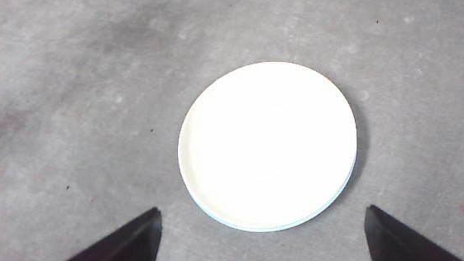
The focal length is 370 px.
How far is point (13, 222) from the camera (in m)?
0.45
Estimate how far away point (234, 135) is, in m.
0.46
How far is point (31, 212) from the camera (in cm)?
45.7
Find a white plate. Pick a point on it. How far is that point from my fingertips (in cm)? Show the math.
Where the fingertips would meet: at (266, 218), depth ~ 12.3 cm
White plate: at (266, 144), depth ~ 44.5 cm
Forward = object depth - fingertip depth = 44.5 - 12.3 = 32.2 cm
Right of the fingertips ~ 0.3 cm
Down from the fingertips ~ -1.2 cm
Total distance = sqrt(forward**2 + right**2 + down**2) = sqrt(32.2**2 + 0.3**2 + (-1.2)**2) = 32.2 cm
